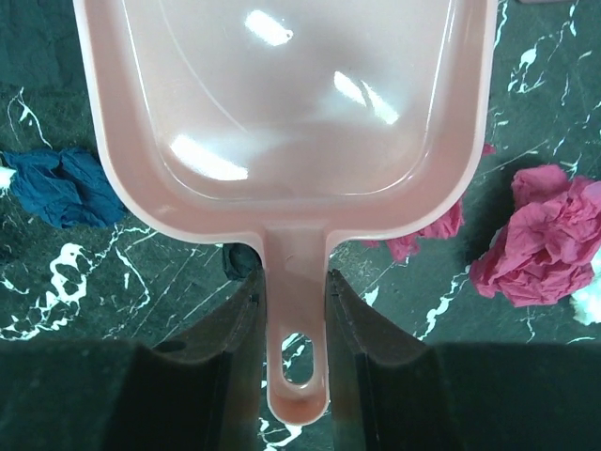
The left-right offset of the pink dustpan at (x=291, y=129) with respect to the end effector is 0.3 centimeters to the left.
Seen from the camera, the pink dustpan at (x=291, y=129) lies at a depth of 15.7 centimeters.
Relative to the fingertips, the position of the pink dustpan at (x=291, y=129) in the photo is higher.
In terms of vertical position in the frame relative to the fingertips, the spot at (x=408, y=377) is further down.
